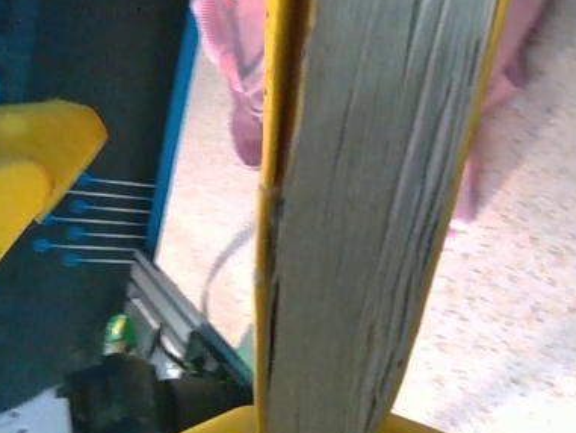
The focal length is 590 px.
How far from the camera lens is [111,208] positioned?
0.784 m

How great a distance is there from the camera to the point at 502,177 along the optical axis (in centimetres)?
33.7

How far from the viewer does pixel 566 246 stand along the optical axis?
301mm

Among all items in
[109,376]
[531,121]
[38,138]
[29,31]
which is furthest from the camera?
[29,31]

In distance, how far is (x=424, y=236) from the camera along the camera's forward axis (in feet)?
0.197

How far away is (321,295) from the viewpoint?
59 mm

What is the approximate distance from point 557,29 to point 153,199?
59.8 centimetres

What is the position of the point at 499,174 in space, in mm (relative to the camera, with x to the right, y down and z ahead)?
(122, -24, 338)

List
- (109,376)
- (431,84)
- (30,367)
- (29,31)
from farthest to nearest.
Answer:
(30,367) → (29,31) → (109,376) → (431,84)

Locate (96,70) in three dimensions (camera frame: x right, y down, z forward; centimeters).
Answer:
(-23.3, -17.7, 72.2)

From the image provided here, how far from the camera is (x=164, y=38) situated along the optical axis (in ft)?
2.468

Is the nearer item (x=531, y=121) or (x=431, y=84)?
(x=431, y=84)

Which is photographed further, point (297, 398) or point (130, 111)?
point (130, 111)

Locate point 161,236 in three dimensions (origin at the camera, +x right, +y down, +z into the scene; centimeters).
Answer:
(-16.9, 2.7, 79.1)

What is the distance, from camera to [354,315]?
0.061 meters

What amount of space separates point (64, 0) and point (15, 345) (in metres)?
0.436

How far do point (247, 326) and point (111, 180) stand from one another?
1.061 feet

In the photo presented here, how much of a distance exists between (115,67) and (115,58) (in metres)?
0.011

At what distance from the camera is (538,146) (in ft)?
1.046

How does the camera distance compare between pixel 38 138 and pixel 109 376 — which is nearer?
pixel 38 138

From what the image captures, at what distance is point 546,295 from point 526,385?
0.050m

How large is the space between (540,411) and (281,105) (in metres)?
0.308

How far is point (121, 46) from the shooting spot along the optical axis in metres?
0.728
